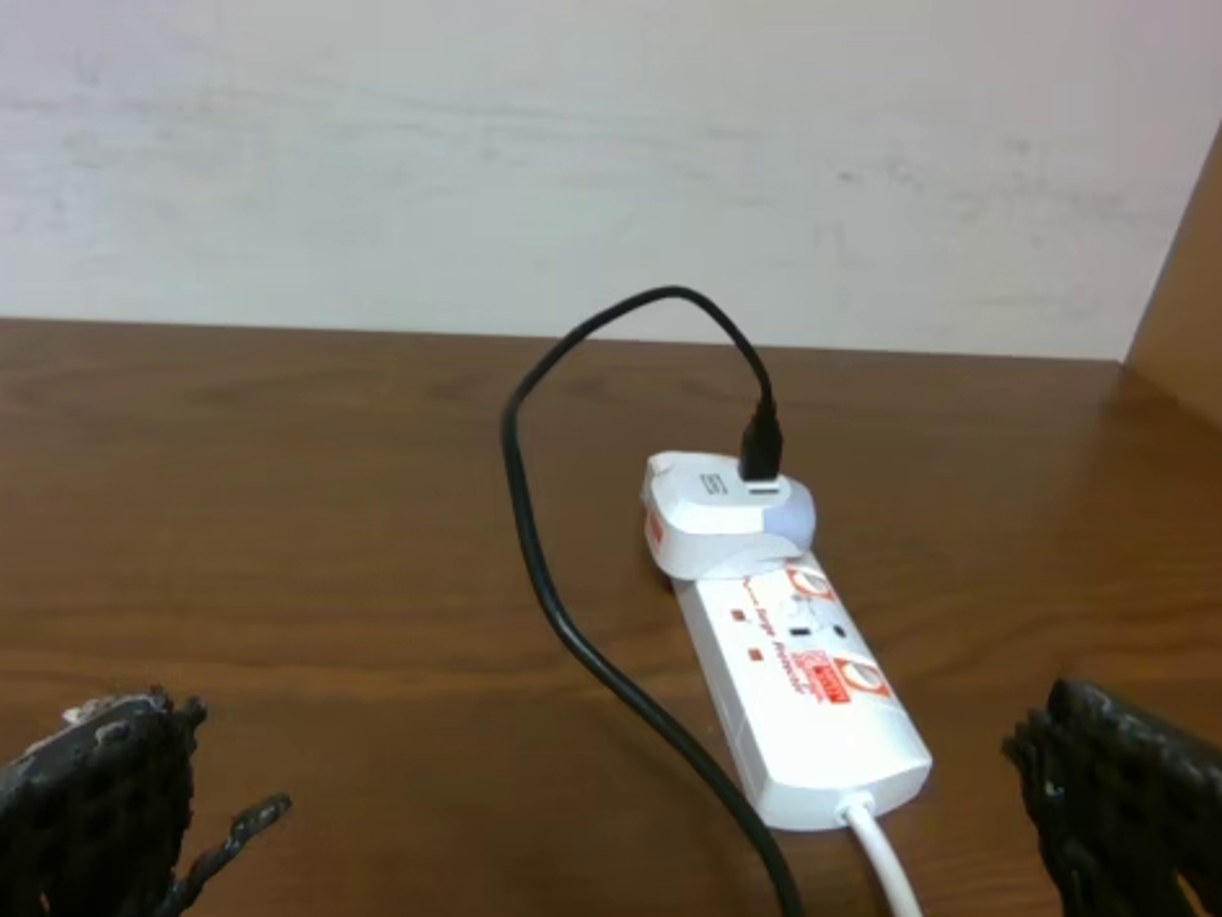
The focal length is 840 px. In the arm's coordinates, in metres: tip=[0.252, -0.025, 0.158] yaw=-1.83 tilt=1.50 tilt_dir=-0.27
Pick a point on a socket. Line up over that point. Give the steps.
Socket: at (809, 679)
Going straight down, the gripper lands: below the image
Offset right in the image ~ 0.091 m
Offset up in the image ~ 0.166 m
Image right, in the arm's axes = (cos(yaw), sin(yaw)) = (cos(-1.83), sin(-1.83)) = (-0.256, -0.967)
Image up, in the arm's axes = (-sin(yaw), cos(yaw)) = (0.967, -0.256)
Move = offset right * image right + offset up * image up = 0.091 * (-0.256, -0.967) + 0.166 * (0.967, -0.256) = (0.137, -0.130) m
Goal = tip + move = (0.252, -0.025) + (0.137, -0.130) = (0.389, -0.155) m
Distance to move = sqrt(0.137**2 + (-0.130)**2) = 0.189 m
Lined up already (within 0.02 m)? 0.189 >= 0.02, so no
